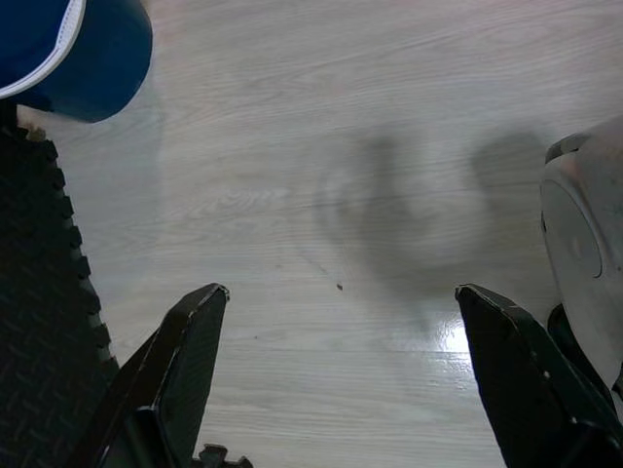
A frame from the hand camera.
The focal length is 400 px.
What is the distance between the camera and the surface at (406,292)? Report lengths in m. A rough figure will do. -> 0.49
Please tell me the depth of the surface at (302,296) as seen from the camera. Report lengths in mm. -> 532
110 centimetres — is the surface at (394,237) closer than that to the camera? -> Yes.
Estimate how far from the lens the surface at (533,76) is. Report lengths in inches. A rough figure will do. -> 17
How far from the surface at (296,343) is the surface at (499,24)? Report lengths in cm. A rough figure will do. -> 46
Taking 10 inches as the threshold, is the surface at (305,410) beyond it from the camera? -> Yes.
